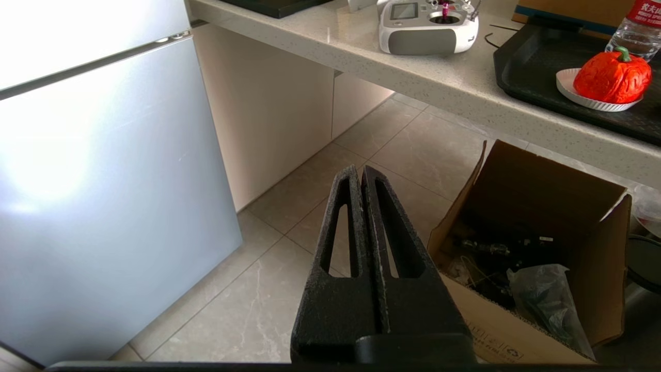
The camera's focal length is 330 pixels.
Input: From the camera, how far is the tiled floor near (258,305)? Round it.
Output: 110 centimeters.
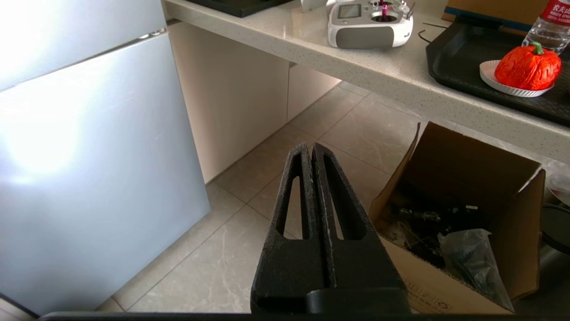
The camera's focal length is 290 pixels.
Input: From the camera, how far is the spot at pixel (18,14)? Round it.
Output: 51 centimeters.
